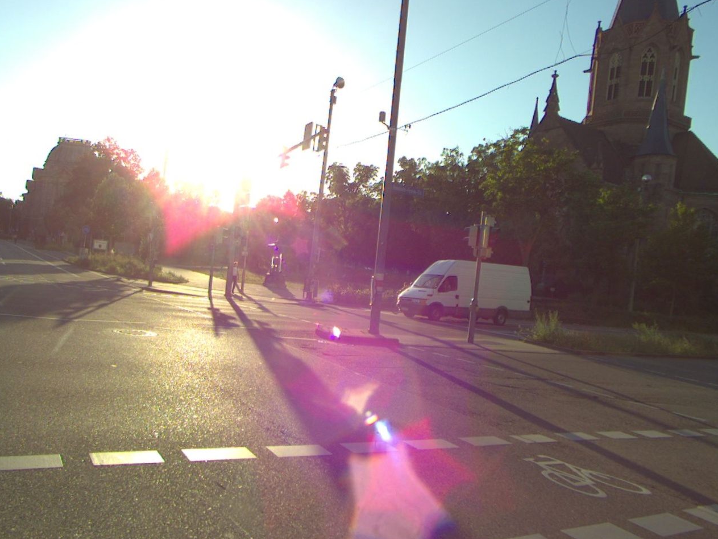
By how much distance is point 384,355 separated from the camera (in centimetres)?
1121

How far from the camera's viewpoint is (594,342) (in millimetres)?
18055

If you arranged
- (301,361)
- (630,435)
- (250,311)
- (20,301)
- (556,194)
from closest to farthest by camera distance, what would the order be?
(630,435)
(301,361)
(20,301)
(250,311)
(556,194)

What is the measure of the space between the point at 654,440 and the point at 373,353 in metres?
5.24

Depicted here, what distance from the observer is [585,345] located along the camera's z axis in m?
17.9

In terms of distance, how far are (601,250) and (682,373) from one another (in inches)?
1180

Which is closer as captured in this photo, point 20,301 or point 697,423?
point 697,423

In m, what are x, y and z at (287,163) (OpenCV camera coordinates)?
(-2.84, -4.03, 22.08)

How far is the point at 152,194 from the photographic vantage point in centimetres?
3776

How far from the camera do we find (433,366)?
1055 cm

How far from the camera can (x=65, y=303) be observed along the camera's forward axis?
43.3 ft

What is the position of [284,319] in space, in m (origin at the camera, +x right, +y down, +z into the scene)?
(-2.23, 1.42, 16.41)

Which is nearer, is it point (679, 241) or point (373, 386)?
point (373, 386)

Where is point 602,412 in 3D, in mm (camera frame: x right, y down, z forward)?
(3412, 1959, 8423)

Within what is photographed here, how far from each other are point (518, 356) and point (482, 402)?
264 inches

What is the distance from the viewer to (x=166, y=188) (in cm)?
3816

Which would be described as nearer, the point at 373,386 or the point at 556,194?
the point at 373,386

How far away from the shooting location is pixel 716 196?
77.0 meters

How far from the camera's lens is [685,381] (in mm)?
13926

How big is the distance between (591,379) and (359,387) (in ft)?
20.4

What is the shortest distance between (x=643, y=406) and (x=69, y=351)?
878 cm

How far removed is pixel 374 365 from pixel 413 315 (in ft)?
54.7

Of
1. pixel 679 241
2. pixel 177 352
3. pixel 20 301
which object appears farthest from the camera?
pixel 679 241
